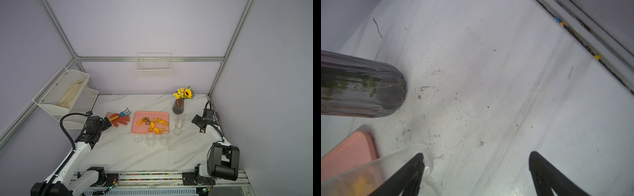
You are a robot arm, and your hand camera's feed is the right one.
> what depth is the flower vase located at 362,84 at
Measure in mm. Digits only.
165
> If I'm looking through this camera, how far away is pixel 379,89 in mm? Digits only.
182
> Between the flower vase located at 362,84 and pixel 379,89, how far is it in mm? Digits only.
21
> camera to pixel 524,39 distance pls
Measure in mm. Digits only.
179
